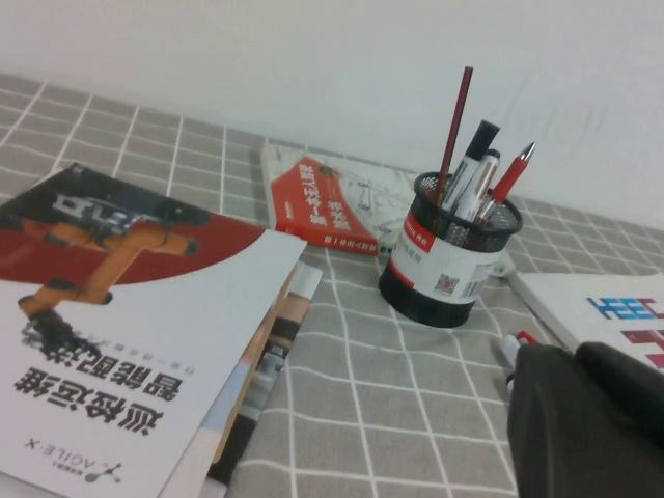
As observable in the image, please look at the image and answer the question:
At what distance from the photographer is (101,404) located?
0.33 m

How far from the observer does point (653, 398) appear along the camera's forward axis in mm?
92

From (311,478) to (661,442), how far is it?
293 millimetres

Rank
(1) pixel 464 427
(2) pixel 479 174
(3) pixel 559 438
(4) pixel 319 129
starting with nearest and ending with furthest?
(3) pixel 559 438 < (1) pixel 464 427 < (2) pixel 479 174 < (4) pixel 319 129

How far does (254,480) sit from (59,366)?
0.12m

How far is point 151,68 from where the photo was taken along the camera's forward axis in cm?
69.7

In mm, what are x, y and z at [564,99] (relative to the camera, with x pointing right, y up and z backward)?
(283, 188, -751)

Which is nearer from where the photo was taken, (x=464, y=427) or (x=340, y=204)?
(x=464, y=427)

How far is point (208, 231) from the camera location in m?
0.51

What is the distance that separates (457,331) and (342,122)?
33.4cm

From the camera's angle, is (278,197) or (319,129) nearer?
(278,197)

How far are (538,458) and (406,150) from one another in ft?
2.30

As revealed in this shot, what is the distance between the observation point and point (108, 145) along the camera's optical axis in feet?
2.01

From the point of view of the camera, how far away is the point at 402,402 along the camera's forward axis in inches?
16.77

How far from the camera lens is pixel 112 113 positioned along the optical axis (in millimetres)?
676

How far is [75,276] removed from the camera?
42.1cm

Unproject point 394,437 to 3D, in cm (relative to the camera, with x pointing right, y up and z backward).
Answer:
(4.3, -11.3, -39.7)

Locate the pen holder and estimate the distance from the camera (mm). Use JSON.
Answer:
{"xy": [448, 254], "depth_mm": 476}
